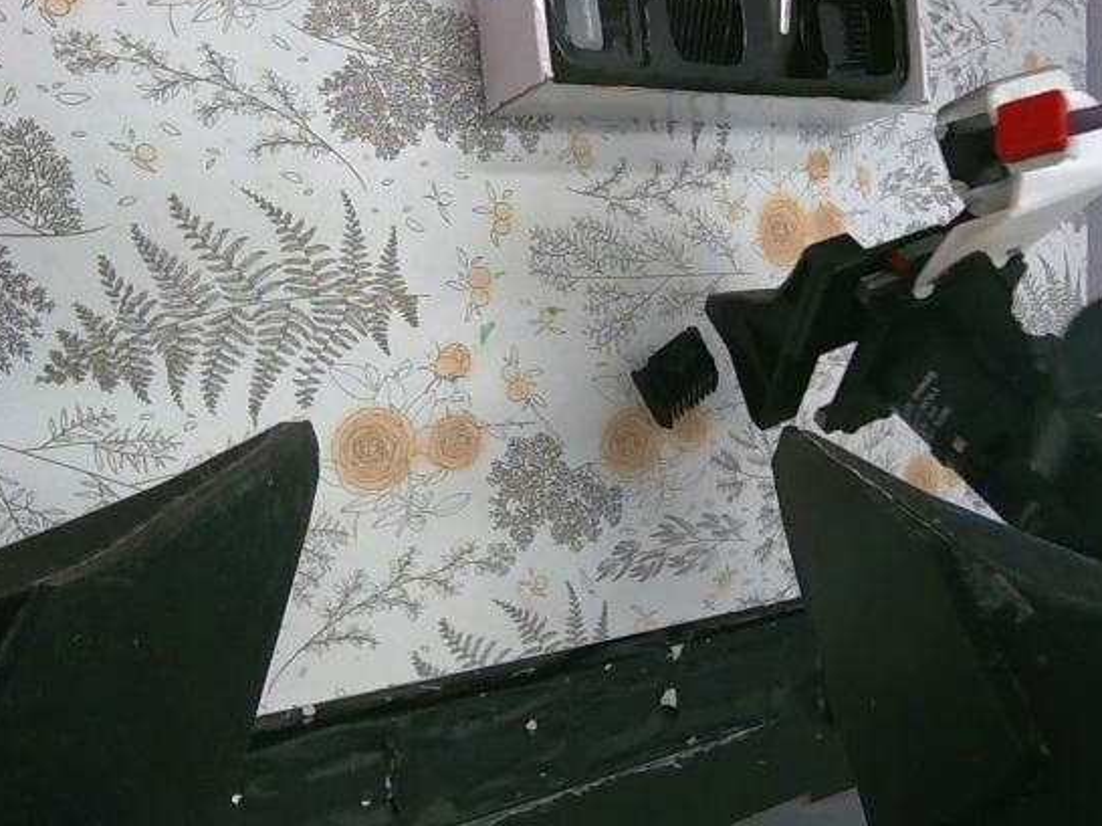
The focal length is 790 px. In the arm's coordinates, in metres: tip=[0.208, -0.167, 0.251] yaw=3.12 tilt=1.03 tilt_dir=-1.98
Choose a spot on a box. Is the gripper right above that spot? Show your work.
Box: at (693, 53)
Where the gripper would land: (268, 407)
Gap right in the image ≈ 0.190 m
Gap up in the image ≈ 0.178 m
Image right, in the arm's axes = (cos(yaw), sin(yaw)) = (cos(3.12), sin(3.12)) = (-1.000, 0.022)
Image up, in the arm's axes = (-sin(yaw), cos(yaw)) = (-0.022, -1.000)
Move = gap right · image right + gap up · image up = 0.190 · (-1.000, 0.022) + 0.178 · (-0.022, -1.000) = (-0.194, -0.174) m
New position = tip + move = (0.208, -0.167) + (-0.194, -0.174) = (0.014, -0.341) m
Length of the move = √((-0.194)² + (-0.174)²) = 0.261 m
Lined up (within 0.02 m)? 0.261 ≥ 0.02, so no
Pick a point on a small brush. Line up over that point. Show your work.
Small brush: at (679, 376)
Where the gripper would land: (268, 407)
Gap right in the image ≈ 0.218 m
Gap up in the image ≈ 0.015 m
Image right, in the arm's axes = (cos(yaw), sin(yaw)) = (cos(3.12), sin(3.12)) = (-1.000, 0.022)
Image up, in the arm's axes = (-sin(yaw), cos(yaw)) = (-0.022, -1.000)
Move = gap right · image right + gap up · image up = 0.218 · (-1.000, 0.022) + 0.015 · (-0.022, -1.000) = (-0.218, -0.010) m
New position = tip + move = (0.208, -0.167) + (-0.218, -0.010) = (-0.010, -0.177) m
Length of the move = √((-0.218)² + (-0.010)²) = 0.218 m
Lined up before moving (within 0.02 m)? 0.218 ≥ 0.02, so no
